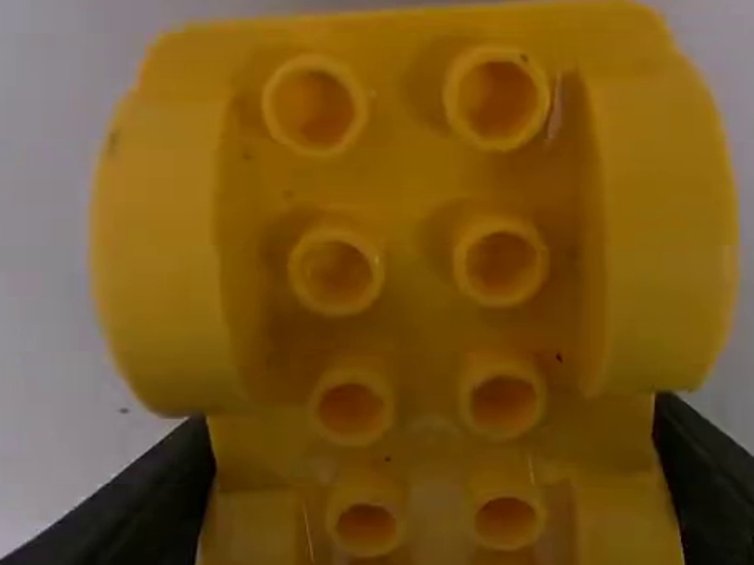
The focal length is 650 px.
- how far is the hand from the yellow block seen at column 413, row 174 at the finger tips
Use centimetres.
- 4.9 cm
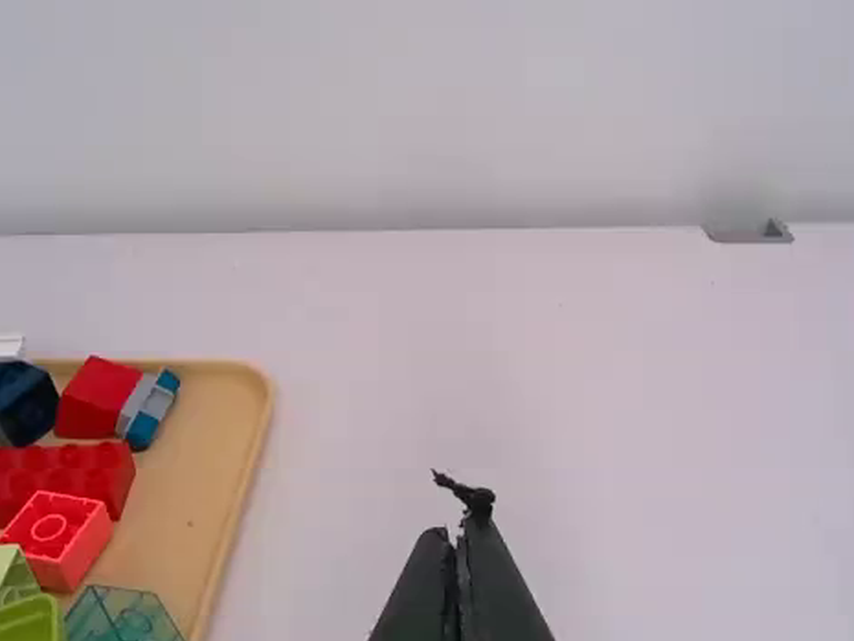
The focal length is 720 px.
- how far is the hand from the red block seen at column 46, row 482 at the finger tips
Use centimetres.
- 28.9 cm
